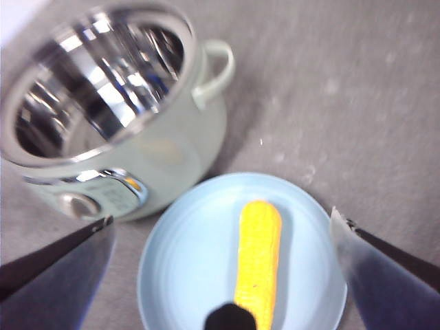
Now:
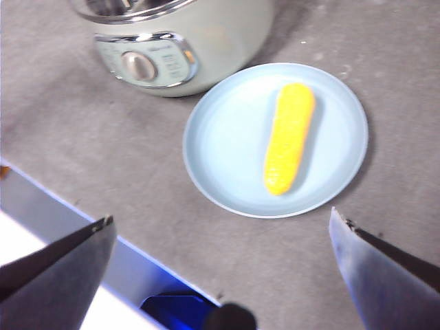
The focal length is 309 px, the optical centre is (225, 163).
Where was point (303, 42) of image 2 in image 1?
[261, 141]
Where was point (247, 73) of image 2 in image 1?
[205, 189]
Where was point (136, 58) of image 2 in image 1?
[73, 199]
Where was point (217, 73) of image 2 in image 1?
[171, 193]
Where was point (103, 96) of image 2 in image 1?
[47, 221]
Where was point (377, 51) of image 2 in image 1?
[339, 148]
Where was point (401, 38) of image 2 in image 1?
[362, 132]
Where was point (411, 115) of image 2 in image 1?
[389, 223]
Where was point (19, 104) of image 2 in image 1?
out of view
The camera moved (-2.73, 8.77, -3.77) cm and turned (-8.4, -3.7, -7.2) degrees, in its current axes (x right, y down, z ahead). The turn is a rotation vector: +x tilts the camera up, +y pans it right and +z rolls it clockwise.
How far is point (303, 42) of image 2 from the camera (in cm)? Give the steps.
In image 1: (261, 141)
Lens distortion: small
With the camera's turn undone = (261, 141) rotated by (8.4, 3.7, 7.2) degrees = (288, 100)
Disparity in y = 100 - 42 = 58 px
Pixels from centre = 100 - 163 = -63 px
Depth = (focal length · move down - pixels from centre · move ahead) / disparity = (309 · 8.77 - (-63) · (-3.77)) / 58 = (2709.93 - 237.51) / 58 = 2472.42 / 58 = 42.6 cm
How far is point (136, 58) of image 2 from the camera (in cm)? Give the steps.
In image 1: (73, 199)
Lens distortion: small
With the camera's turn undone = (73, 199) rotated by (8.4, 3.7, 7.2) degrees = (97, 136)
Disparity in y = 136 - 58 = 78 px
Pixels from centre = 136 - 163 = -27 px
Depth = (focal length · move down - pixels from centre · move ahead) / disparity = (309 · 8.77 - (-27) · (-3.77)) / 78 = (2709.93 - 101.79) / 78 = 2608.14 / 78 = 33.4 cm
